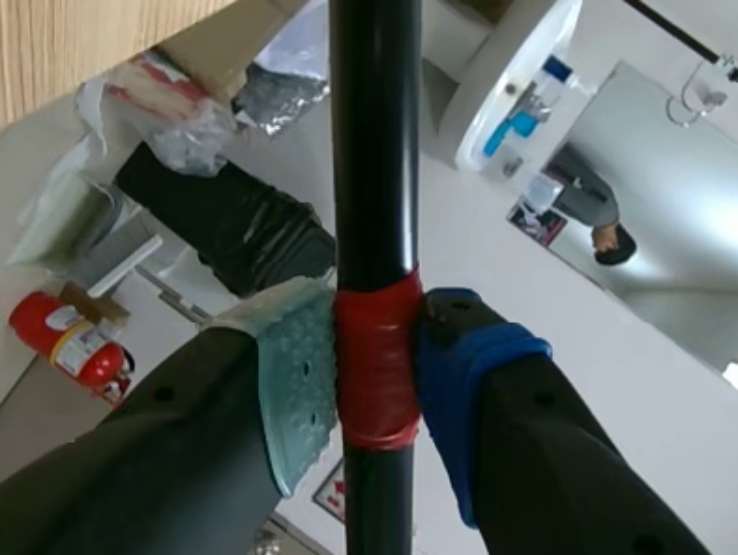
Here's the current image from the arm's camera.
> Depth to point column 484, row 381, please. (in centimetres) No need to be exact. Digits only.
10
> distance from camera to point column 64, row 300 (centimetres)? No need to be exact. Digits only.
216
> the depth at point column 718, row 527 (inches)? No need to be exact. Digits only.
84
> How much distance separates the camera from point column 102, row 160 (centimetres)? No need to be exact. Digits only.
194
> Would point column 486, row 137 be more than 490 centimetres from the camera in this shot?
no
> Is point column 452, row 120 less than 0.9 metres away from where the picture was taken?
no
